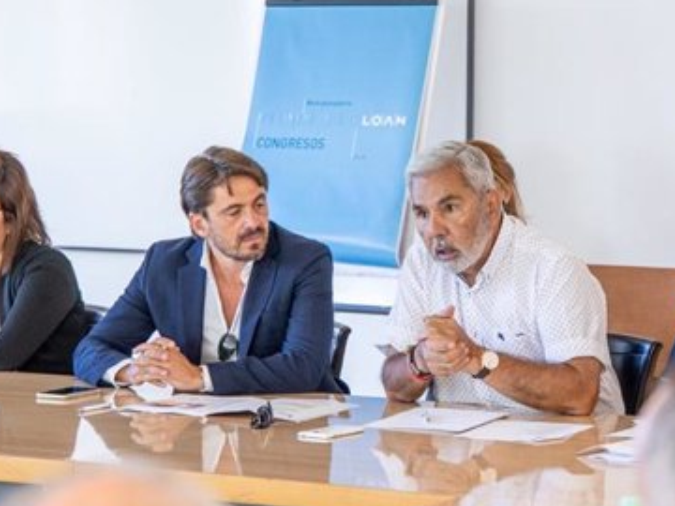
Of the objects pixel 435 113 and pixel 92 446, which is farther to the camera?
pixel 435 113

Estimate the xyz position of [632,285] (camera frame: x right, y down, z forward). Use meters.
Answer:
(1.01, 0.11, 6.03)

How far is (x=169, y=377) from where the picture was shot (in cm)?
439

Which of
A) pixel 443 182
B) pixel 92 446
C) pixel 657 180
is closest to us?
pixel 92 446

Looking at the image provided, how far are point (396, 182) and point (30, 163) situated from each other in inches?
64.5

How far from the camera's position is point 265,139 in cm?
637

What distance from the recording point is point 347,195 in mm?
6281

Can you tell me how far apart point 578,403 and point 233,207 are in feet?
3.50

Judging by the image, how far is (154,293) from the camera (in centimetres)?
477

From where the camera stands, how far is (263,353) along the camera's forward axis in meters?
4.65

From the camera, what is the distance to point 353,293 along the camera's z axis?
6436mm

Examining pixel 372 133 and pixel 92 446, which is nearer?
pixel 92 446

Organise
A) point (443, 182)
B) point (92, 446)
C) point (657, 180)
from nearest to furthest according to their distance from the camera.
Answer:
point (92, 446)
point (443, 182)
point (657, 180)

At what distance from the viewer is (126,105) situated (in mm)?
6835

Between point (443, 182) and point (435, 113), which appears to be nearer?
point (443, 182)

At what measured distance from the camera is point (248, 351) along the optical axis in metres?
4.64

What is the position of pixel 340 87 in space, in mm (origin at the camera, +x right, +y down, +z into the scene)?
(10, -587, 6286)

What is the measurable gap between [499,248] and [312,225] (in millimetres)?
1918

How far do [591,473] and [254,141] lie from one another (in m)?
3.20

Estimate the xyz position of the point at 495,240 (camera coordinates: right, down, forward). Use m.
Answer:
(0.40, -0.03, 4.52)

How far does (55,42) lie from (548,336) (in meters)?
3.23

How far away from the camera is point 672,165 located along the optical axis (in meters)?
6.09

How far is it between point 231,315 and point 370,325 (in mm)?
1806
